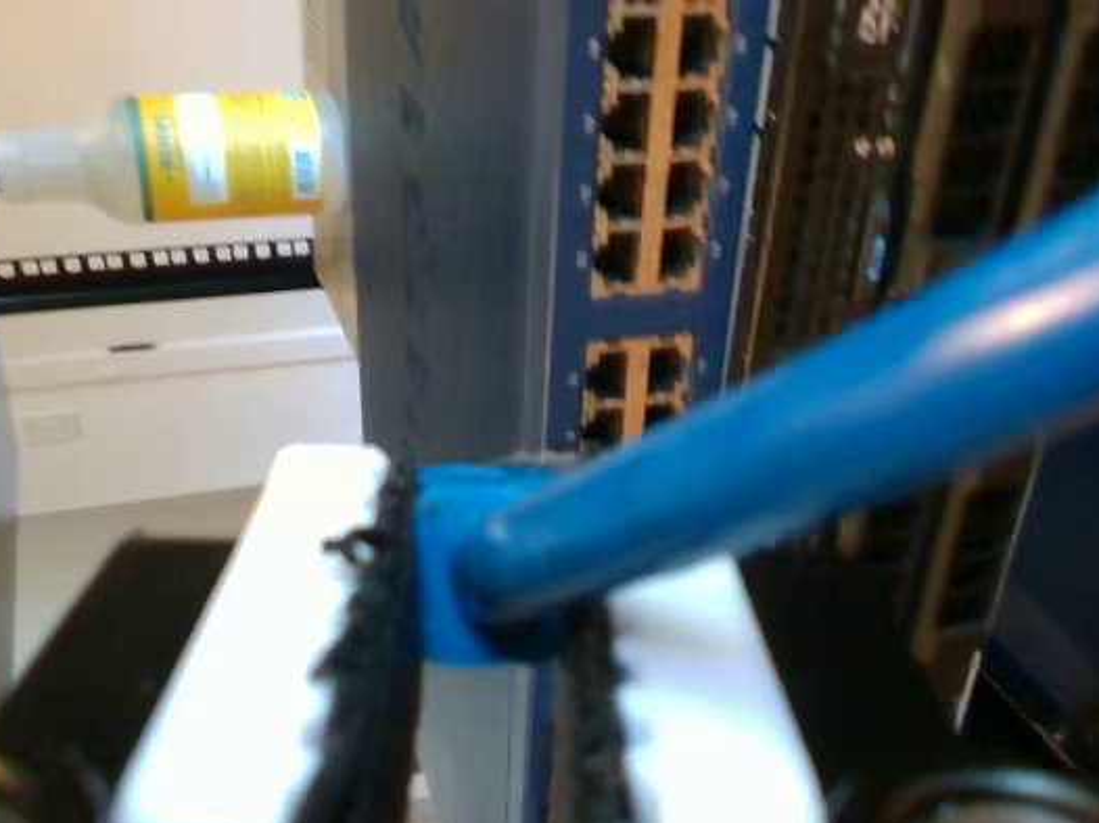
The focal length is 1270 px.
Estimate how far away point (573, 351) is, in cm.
27.7
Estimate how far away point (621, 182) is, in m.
0.259
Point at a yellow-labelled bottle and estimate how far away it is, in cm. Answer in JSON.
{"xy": [166, 157], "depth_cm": 66.4}
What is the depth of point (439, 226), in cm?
34.5
